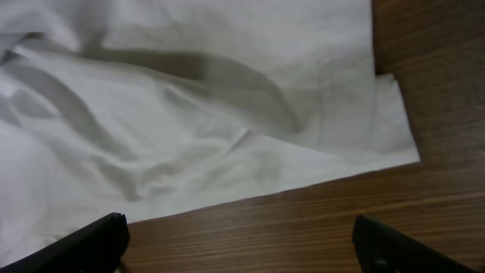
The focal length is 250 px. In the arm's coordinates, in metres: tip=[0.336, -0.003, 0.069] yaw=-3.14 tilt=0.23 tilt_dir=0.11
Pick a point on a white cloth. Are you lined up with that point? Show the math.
White cloth: at (238, 108)
Going straight down, the gripper lands at: (268, 137)
Offset right in the picture ~ -0.020 m
Offset up in the picture ~ 0.019 m
Picture right, in the arm's axes = (cos(yaw), sin(yaw)) = (cos(-3.14), sin(-3.14)) = (-1.000, -0.002)
Picture up, in the arm's axes = (-sin(yaw), cos(yaw)) = (0.002, -1.000)
Move = offset right * picture right + offset up * picture up = -0.020 * (-1.000, -0.002) + 0.019 * (0.002, -1.000) = (0.020, -0.019) m
Target = tip + move = (0.336, -0.003) + (0.020, -0.019) = (0.356, -0.022) m
Distance to move = sqrt(0.020**2 + (-0.019)**2) = 0.028 m
Lined up (within 0.02 m)? 0.028 >= 0.02, so no
